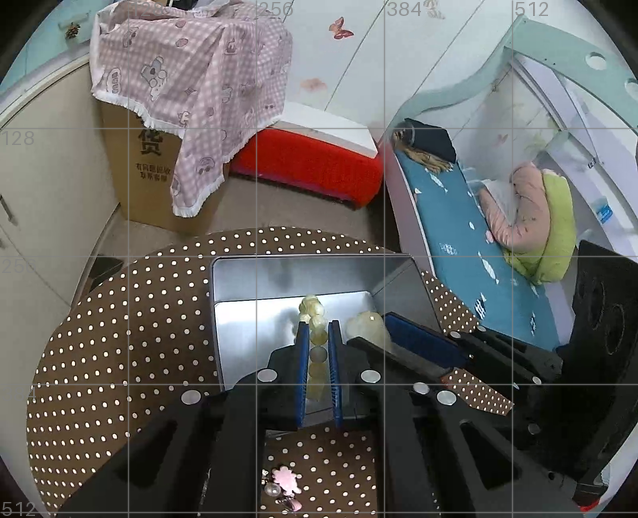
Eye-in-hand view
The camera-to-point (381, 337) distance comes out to fourteen centimetres.
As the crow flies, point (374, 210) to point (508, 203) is eighty-five centimetres.
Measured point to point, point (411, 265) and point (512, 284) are one hundred twenty-one centimetres apart.
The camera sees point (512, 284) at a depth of ninety-seven centimetres.
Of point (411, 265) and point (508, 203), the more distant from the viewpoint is point (508, 203).
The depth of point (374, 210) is one hundred forty-nine centimetres.
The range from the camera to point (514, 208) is one hundred three centimetres.
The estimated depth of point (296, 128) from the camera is one hundred one centimetres.
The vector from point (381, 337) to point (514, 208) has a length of one hundred forty-three centimetres.
